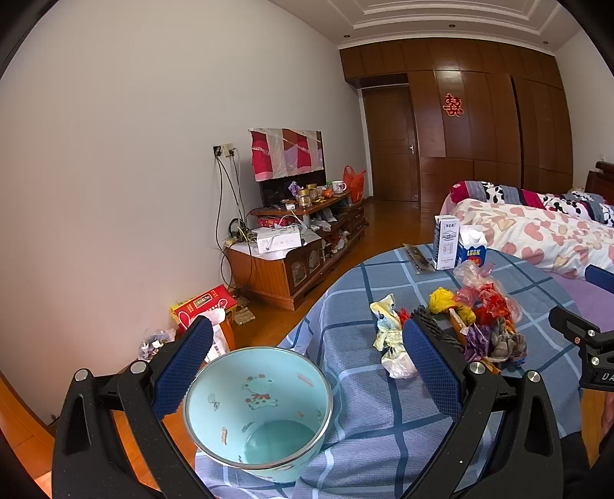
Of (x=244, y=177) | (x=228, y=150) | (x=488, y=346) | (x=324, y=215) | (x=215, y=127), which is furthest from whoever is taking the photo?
(x=324, y=215)

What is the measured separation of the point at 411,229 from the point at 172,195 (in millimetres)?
2548

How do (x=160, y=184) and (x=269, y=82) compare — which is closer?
(x=160, y=184)

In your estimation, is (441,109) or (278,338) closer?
(278,338)

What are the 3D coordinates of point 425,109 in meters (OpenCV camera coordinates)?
(1.677, -2.042, 2.613)

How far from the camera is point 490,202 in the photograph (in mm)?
1369

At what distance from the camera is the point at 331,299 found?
0.477 meters

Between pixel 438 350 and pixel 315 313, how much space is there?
490 mm

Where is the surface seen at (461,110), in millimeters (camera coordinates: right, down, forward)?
(2129, -1975, 2325)

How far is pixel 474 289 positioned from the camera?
13.18 inches

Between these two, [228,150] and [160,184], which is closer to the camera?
[160,184]

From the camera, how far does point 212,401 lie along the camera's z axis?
1.082 ft

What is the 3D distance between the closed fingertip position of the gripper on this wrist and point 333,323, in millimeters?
291

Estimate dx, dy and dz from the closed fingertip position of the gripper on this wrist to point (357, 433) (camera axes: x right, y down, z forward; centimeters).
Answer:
(6.4, 19.5, 10.2)

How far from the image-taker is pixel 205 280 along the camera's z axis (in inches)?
55.90

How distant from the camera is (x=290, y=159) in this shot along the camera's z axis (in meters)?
1.728

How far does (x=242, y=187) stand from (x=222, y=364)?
145.2 centimetres

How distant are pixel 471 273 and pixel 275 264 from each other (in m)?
1.102

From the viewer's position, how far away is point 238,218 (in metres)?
1.611

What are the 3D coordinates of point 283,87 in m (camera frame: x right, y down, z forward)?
(-0.231, -1.563, 1.838)

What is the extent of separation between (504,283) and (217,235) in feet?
4.943

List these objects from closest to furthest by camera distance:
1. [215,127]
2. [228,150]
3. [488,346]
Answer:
[488,346], [215,127], [228,150]

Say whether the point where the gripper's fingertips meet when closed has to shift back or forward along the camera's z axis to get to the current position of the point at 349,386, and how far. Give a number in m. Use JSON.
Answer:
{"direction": "forward", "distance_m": 0.152}

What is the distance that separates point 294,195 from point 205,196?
2.153ft

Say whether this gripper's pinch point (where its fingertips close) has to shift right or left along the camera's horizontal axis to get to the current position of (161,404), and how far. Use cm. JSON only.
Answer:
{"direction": "left", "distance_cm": 5.3}

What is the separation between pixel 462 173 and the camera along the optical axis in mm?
2702

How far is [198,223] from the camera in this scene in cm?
134.4
